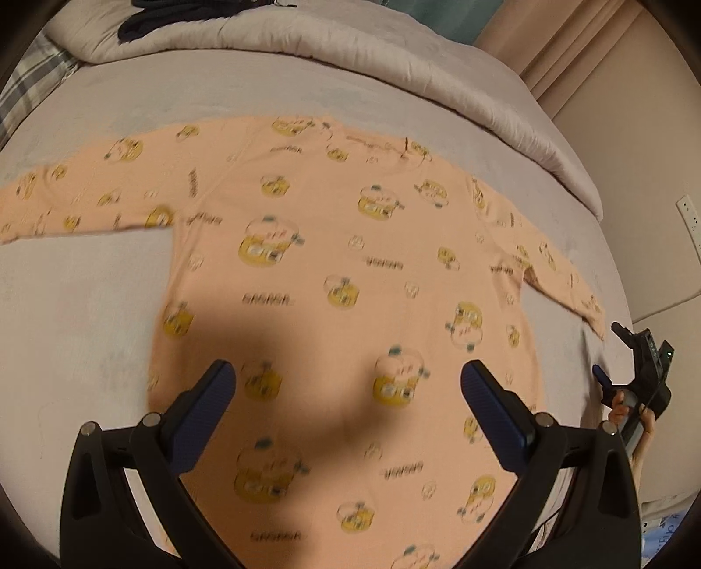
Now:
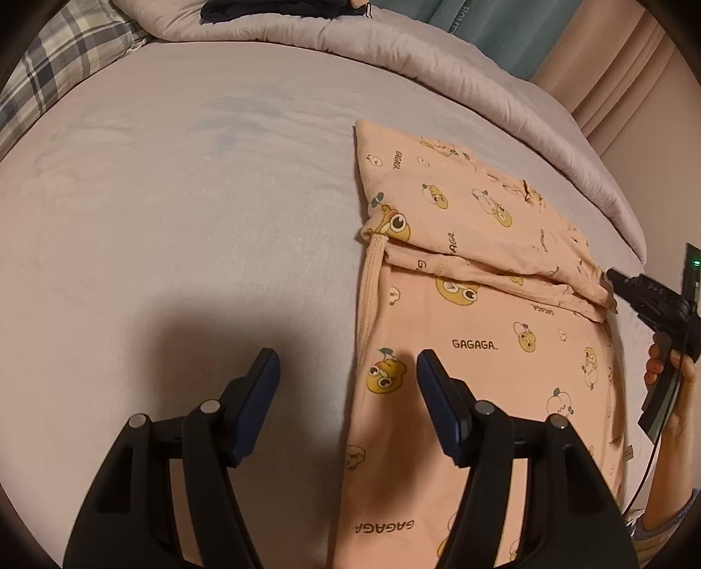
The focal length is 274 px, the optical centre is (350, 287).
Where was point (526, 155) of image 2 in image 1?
[431, 113]
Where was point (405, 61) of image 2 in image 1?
[296, 42]
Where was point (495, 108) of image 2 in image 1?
[394, 71]
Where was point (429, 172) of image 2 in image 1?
[263, 150]
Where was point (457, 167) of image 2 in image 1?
[307, 139]
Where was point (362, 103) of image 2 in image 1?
[232, 96]
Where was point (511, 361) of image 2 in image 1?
[316, 316]
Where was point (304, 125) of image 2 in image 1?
[170, 133]
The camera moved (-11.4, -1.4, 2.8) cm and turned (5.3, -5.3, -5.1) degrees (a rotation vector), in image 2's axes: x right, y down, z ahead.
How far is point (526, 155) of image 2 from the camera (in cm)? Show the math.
In image 1: (431, 113)
Lens distortion: too large to triangulate
Depth by eye ≈ 37.2 cm
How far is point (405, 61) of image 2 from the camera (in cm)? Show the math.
In image 1: (296, 42)
Lens distortion: too large to triangulate
Depth by eye ≈ 32.8 cm
